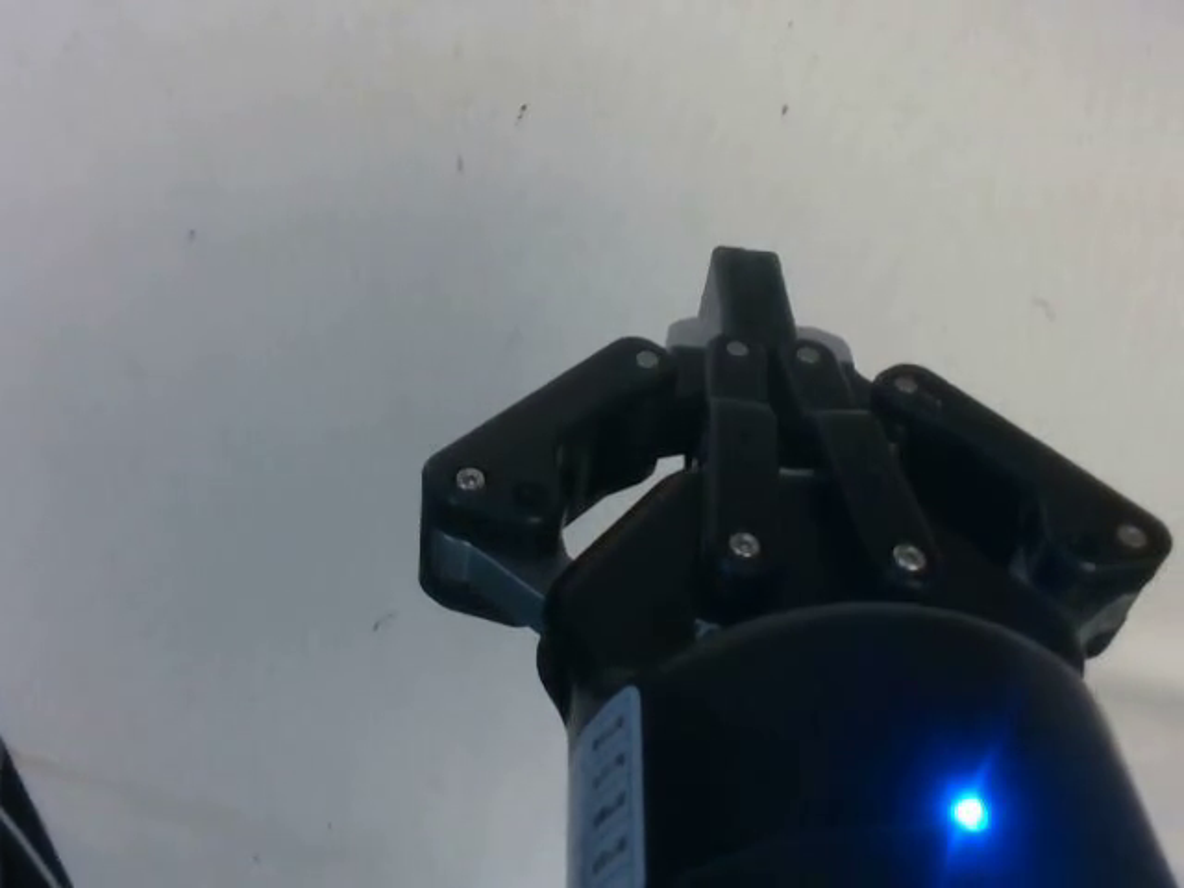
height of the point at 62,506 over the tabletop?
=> about 0 millimetres
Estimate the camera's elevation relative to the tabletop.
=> about 430 millimetres
